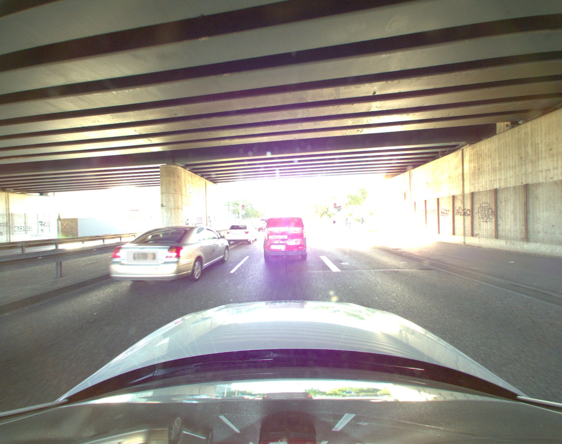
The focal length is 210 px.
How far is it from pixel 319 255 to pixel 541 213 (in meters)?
7.59

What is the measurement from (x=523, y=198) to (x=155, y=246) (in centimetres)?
1178

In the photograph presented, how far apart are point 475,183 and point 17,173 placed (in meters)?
28.3

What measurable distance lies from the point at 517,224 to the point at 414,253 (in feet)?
11.8

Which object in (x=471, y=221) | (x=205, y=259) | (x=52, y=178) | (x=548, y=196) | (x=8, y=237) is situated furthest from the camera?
(x=8, y=237)

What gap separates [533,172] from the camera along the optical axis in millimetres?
7199

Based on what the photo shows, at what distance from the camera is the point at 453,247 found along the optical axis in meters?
9.47

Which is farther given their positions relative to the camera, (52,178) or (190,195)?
(52,178)

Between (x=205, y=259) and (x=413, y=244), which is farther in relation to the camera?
(x=413, y=244)

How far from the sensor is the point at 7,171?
1511 cm

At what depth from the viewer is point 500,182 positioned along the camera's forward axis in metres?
8.32

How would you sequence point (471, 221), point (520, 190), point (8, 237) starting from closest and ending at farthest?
point (520, 190)
point (471, 221)
point (8, 237)

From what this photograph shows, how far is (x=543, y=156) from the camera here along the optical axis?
6923 mm

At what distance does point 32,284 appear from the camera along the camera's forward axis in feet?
15.7

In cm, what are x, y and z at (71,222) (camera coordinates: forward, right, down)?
(2692, -2728, 20)

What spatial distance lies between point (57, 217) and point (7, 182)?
738cm

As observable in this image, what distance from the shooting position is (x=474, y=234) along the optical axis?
9531 mm

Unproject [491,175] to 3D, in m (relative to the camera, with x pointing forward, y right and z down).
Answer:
(8.66, 8.52, -1.82)

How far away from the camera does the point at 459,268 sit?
5.94 meters

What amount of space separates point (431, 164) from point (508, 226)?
17.8ft

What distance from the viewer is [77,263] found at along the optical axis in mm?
7260

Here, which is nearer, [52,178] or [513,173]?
[513,173]

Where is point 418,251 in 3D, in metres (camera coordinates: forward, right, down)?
(8.67, 5.49, 1.26)
